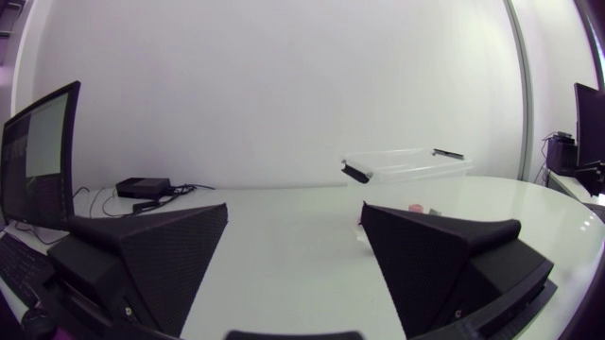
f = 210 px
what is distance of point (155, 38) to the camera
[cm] about 69.0 centimetres
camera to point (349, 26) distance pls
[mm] about 701 millimetres
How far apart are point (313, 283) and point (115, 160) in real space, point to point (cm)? about 104.9 centimetres
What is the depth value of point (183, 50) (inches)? about 27.9 inches
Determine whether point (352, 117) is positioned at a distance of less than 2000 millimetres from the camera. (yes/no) yes
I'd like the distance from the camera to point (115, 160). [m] about 0.793 metres
